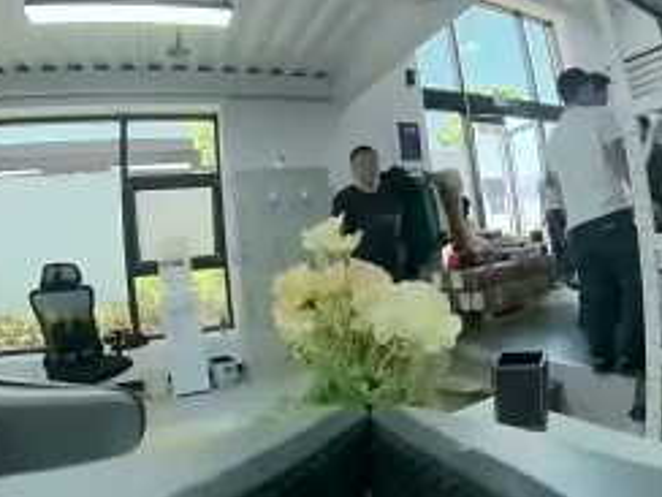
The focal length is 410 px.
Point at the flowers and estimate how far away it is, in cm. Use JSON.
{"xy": [362, 313], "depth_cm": 27.1}
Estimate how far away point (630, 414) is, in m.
1.377
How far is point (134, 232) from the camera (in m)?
3.449
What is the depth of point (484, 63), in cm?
548.7
